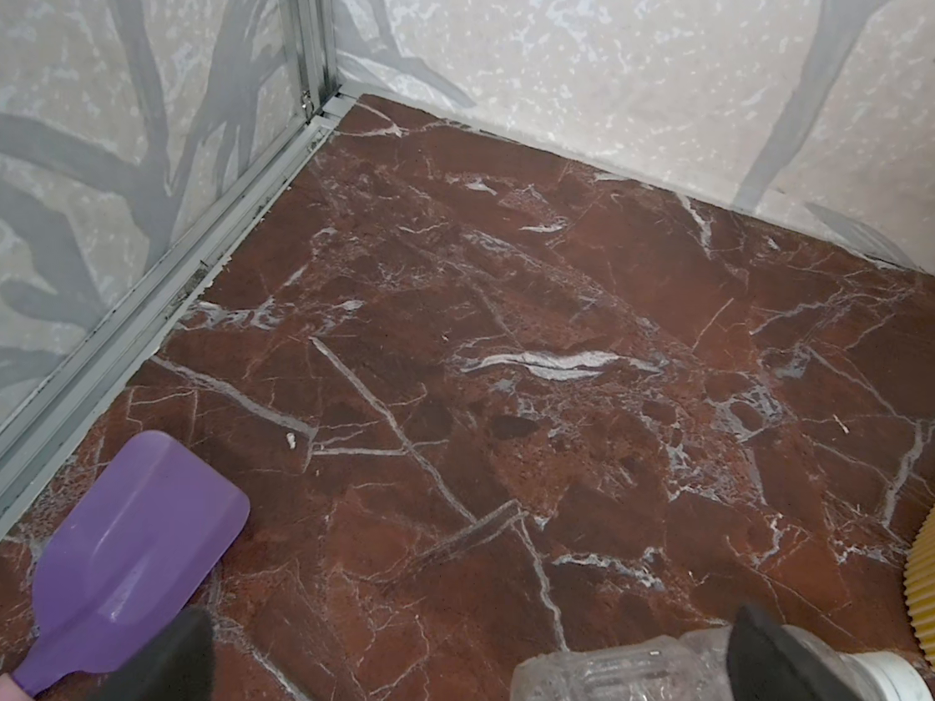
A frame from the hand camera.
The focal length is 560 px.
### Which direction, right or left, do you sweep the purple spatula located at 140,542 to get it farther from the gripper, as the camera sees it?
Left

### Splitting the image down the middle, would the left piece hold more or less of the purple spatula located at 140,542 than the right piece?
More

